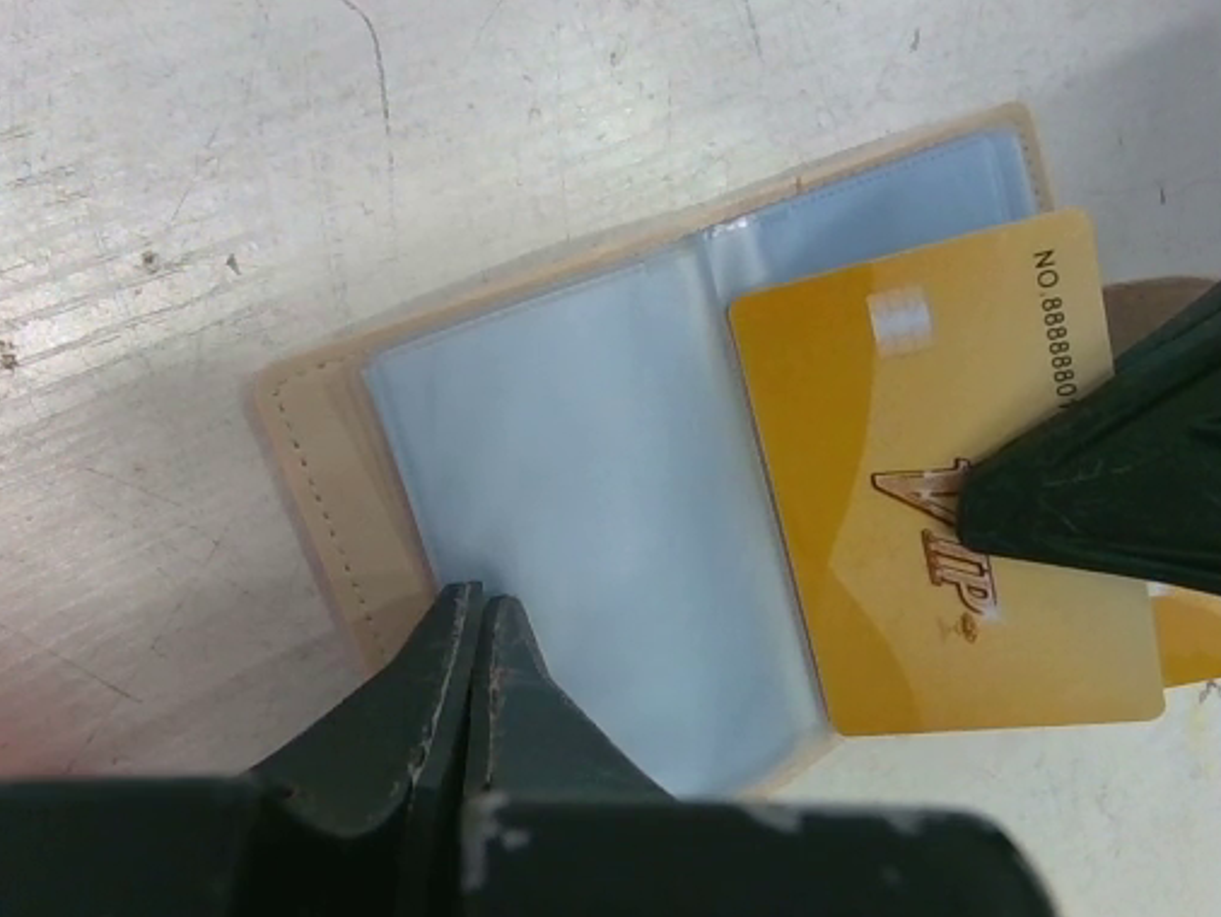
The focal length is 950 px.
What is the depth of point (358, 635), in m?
0.151
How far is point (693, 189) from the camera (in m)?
0.164
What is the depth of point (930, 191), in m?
0.175
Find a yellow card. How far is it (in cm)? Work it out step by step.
Position in the image: (896, 368)
Edge pixels: (905, 254), (1020, 725)
Size in pixels = √((1020 - 905)² + (725 - 254)²) = 485 px
True size ≈ 8.2 cm
Depth = focal length · true size / size in pixels = 950 · 8.2 / 485 = 16.1 cm
